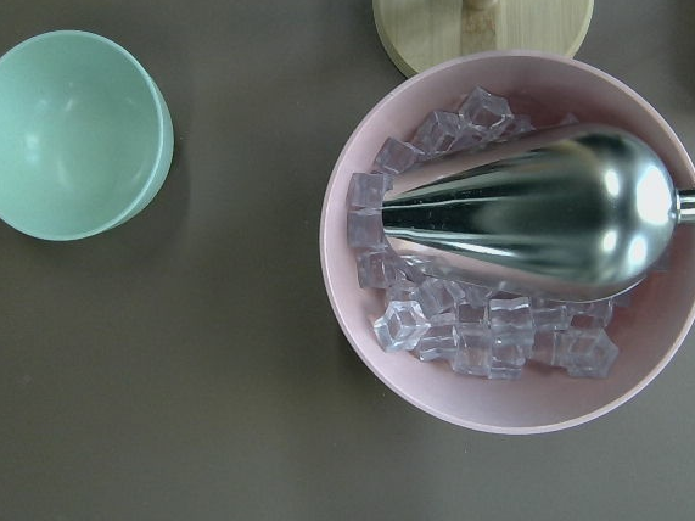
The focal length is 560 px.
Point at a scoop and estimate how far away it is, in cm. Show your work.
Pixel: (564, 213)
Endpoints: (560, 128), (600, 299)
Span in the image = sqrt((600 - 560)^2 + (299 - 128)^2) = 176 px
True span ≈ 9.1 cm
Depth = focal length * true span / span in the image = 560 * 9.1 / 176 = 29.0 cm
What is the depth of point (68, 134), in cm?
40.9
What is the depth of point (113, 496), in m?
0.405
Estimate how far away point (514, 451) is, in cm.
38.2
